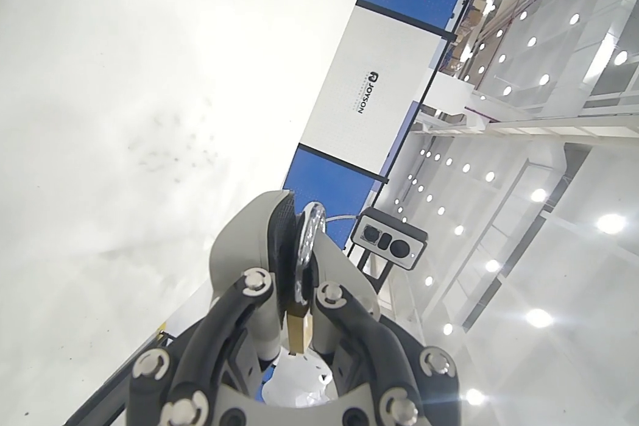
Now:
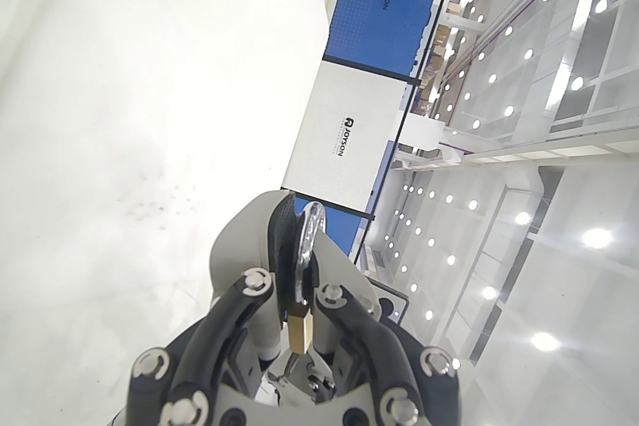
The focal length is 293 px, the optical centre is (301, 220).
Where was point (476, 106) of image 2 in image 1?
[510, 70]
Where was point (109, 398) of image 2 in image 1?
[119, 344]
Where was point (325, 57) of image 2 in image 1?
[359, 2]
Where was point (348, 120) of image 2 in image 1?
[373, 75]
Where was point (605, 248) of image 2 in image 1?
[618, 234]
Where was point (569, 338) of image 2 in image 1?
[564, 317]
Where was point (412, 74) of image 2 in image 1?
[447, 28]
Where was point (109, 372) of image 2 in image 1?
[119, 322]
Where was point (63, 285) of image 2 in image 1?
[70, 238]
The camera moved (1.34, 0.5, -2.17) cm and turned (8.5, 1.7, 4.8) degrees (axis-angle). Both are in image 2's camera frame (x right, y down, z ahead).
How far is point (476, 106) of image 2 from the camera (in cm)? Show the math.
Same point in image 1: (510, 70)
Lens distortion: too large to triangulate
Depth: about 963.1 cm
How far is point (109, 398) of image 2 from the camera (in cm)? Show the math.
Same point in image 1: (119, 344)
Lens distortion: too large to triangulate
Depth: about 28.7 cm
